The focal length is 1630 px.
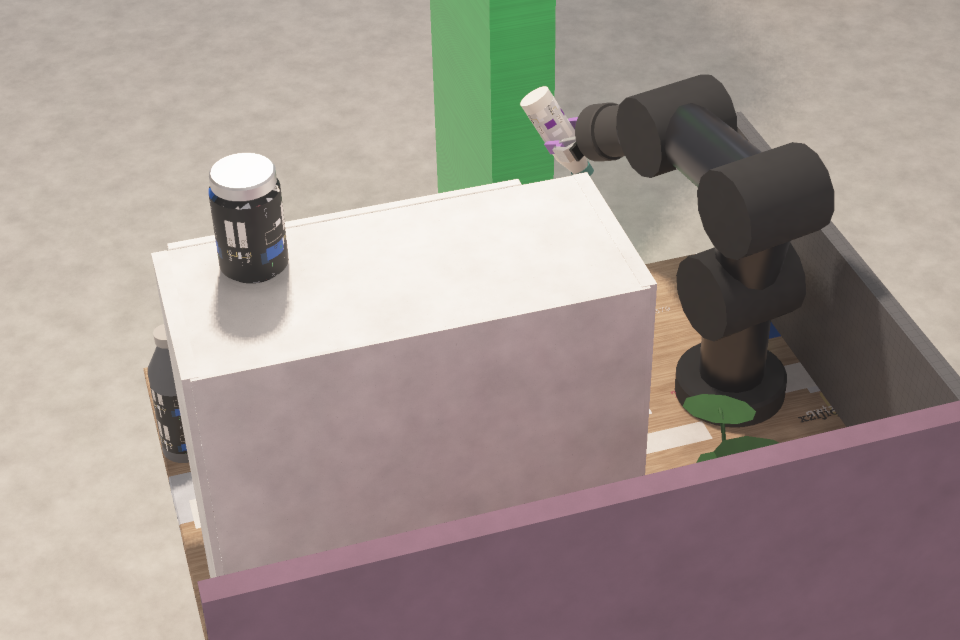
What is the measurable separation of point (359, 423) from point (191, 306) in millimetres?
187

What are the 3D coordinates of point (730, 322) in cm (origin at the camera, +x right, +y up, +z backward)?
(29.1, -0.3, -189.7)

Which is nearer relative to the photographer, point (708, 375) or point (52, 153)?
point (708, 375)

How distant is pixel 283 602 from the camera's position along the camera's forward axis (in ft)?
3.599

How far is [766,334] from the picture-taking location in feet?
6.464

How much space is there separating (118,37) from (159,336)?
2.682 meters

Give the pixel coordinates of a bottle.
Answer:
(552, 124)

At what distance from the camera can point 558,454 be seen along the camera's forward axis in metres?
1.599

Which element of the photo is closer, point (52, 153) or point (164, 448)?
point (164, 448)

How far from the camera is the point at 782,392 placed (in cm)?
201.2

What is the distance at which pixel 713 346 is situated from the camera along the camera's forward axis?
1977 millimetres

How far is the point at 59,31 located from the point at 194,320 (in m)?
3.159

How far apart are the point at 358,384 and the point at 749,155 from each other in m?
0.624

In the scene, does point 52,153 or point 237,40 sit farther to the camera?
point 237,40

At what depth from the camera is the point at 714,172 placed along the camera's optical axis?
181.3 centimetres

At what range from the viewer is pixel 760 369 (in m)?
2.002

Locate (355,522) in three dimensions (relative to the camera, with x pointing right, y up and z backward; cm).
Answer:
(-12.0, -19.6, -157.5)

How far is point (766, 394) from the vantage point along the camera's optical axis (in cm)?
200.4
